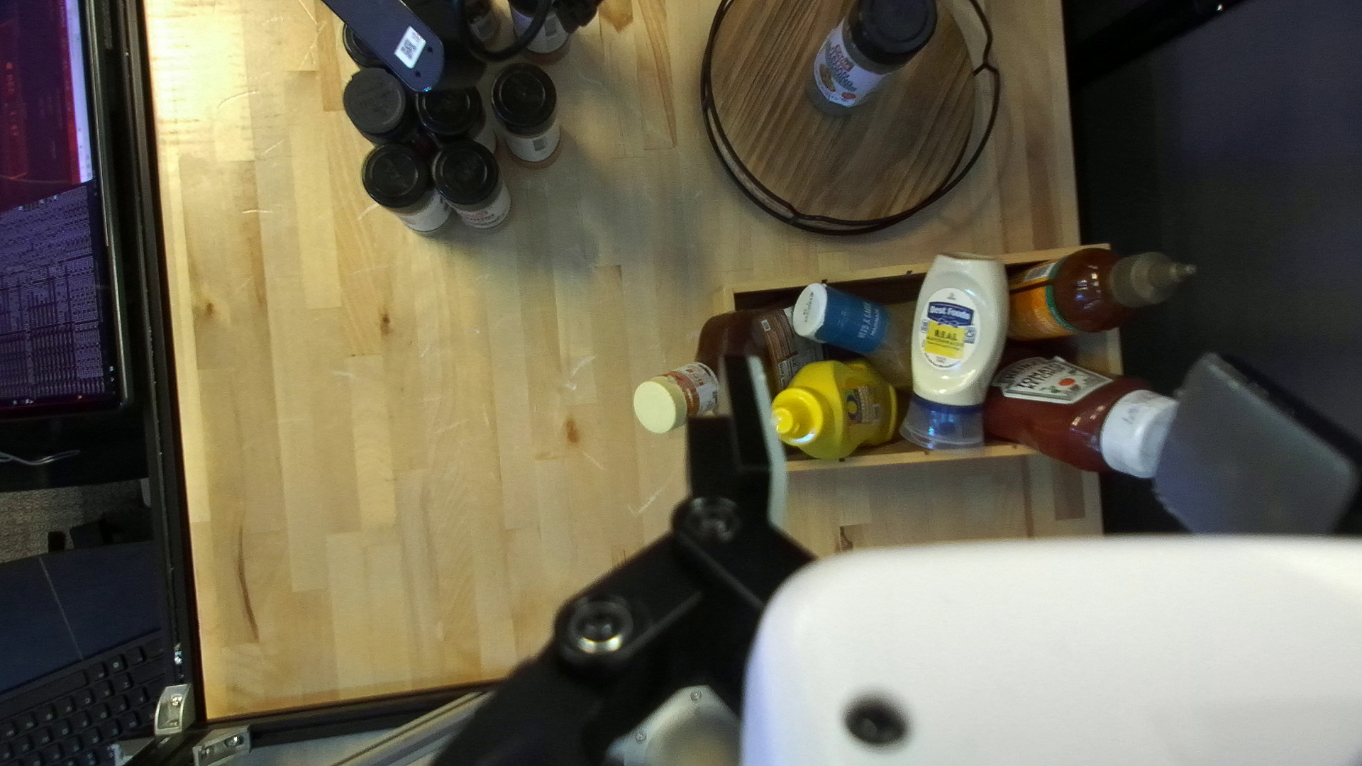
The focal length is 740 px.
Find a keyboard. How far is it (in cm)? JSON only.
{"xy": [87, 708], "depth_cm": 74.6}
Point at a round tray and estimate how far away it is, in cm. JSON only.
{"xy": [848, 171], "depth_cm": 61.6}
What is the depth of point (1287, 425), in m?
0.125
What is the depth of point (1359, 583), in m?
0.082
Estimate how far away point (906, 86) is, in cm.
62.2
